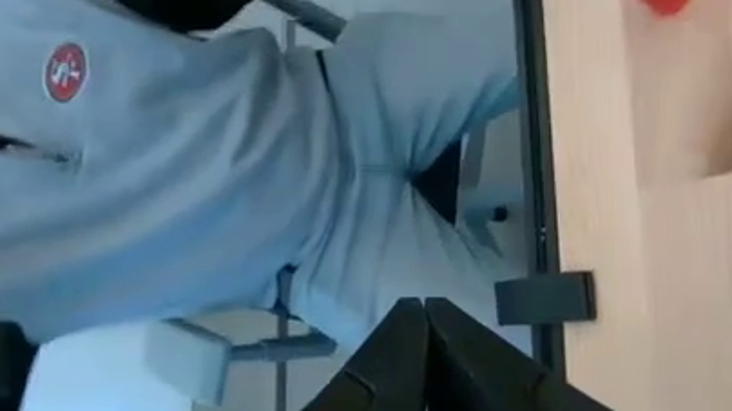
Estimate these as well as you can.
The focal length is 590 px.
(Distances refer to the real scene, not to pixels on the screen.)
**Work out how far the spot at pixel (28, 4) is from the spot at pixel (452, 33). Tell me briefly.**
Around 48.2 cm, point to point.

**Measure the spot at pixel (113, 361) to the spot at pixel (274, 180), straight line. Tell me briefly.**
The distance is about 140.3 cm.

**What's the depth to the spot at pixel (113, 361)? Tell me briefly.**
181.6 cm, roughly.

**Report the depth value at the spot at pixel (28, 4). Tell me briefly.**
That's 60.7 cm.

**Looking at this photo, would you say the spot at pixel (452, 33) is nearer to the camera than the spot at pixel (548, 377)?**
No.

